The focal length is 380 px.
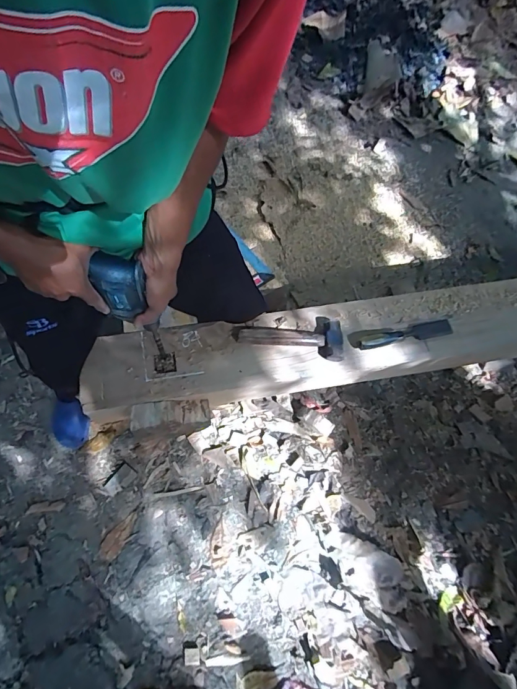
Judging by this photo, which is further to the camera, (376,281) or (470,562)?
(376,281)

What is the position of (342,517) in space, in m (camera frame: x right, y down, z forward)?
(0.230, 0.488, 1.095)

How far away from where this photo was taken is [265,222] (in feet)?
4.726

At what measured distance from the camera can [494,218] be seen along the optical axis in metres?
1.505

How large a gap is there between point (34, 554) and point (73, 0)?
4.022 feet

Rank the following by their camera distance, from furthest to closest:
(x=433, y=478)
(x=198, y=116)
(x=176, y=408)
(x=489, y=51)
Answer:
(x=489, y=51), (x=433, y=478), (x=176, y=408), (x=198, y=116)

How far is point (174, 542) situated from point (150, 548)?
0.068 metres

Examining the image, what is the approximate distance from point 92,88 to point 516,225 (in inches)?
66.09

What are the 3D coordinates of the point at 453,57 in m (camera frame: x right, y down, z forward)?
(0.842, -1.252, 1.750)

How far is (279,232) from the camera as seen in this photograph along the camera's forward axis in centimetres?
142.9

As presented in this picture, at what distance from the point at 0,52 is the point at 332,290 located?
1.261 meters

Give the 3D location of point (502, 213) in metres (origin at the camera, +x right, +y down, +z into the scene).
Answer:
(0.912, -0.495, 1.524)

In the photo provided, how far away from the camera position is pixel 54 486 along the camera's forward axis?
3.476 feet

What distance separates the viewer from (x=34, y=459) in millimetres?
1085

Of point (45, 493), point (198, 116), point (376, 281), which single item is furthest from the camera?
point (376, 281)

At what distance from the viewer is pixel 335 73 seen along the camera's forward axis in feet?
5.568

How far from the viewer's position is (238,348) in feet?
2.823

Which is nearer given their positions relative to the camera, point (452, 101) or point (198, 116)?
point (198, 116)

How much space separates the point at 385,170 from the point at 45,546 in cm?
174.4

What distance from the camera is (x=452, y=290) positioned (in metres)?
0.947

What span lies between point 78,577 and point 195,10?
3.976 feet

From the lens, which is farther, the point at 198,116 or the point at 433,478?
the point at 433,478

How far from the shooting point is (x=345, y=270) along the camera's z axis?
140.3 cm
